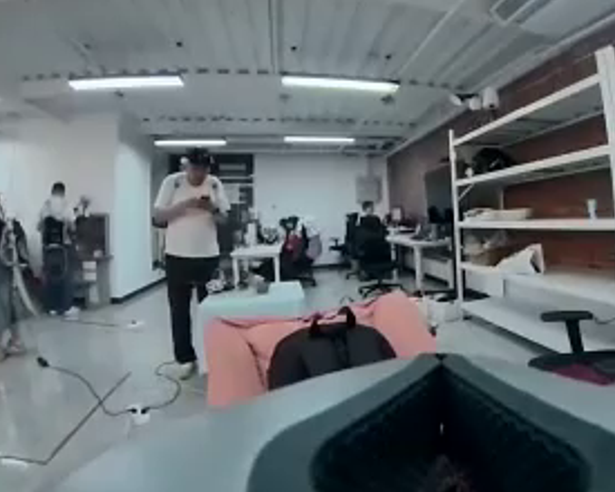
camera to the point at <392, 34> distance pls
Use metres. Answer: 2.89 meters
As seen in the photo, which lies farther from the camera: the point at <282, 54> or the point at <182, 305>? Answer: The point at <282, 54>
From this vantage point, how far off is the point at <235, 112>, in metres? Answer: 5.65 meters
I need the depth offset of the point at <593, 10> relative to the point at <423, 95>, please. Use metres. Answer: -2.95 meters
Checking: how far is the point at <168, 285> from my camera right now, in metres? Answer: 2.71 meters
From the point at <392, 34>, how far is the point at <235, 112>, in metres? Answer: 3.42 meters
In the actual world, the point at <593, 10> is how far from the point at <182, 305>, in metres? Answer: 3.81 meters
